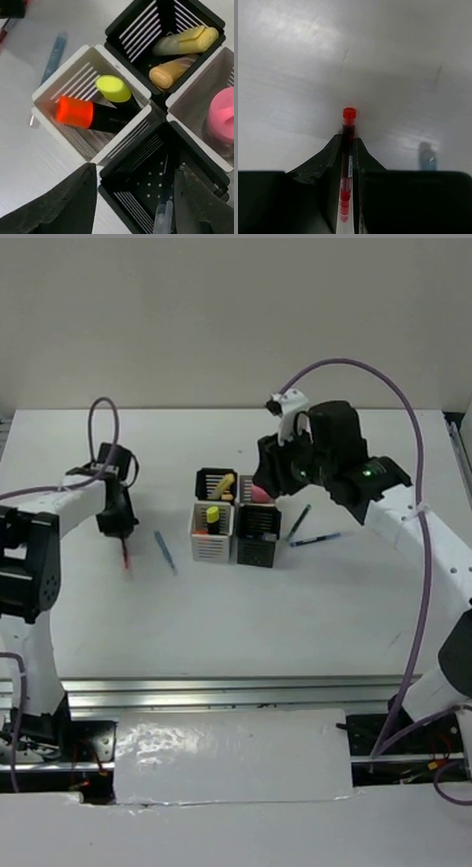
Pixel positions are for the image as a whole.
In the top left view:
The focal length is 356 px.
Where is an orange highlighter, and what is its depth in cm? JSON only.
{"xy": [71, 112], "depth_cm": 33.3}
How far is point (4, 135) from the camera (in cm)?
42.3
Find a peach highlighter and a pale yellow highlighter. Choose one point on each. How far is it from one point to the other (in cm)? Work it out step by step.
Peach highlighter: pixel (172, 72), depth ~ 30.5 cm
Pale yellow highlighter: pixel (187, 41), depth ~ 32.1 cm
Difference across the image ~ 3.4 cm
Depth difference = 32.1 - 30.5 = 1.6 cm
Total distance = sqrt(difference across the image**2 + depth difference**2) = sqrt(3.4**2 + 1.6**2) = 3.8 cm
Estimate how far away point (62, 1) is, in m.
0.44
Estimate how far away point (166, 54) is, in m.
0.38
